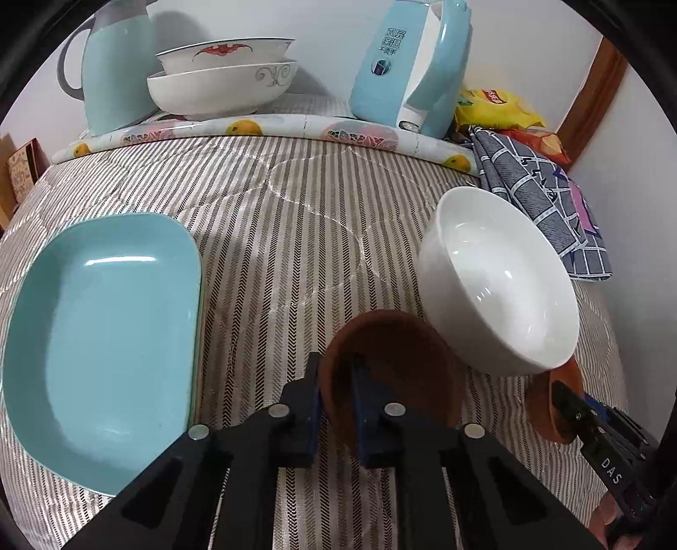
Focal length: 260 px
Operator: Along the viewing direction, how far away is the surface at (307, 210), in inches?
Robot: Looks like 7.3 inches.
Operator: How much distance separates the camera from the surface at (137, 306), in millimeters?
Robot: It's about 114 millimeters away.
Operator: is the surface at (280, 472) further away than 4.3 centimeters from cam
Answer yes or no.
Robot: yes
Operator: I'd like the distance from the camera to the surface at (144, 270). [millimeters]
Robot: Roughly 121 millimeters.
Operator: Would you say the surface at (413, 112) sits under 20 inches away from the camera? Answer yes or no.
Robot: yes
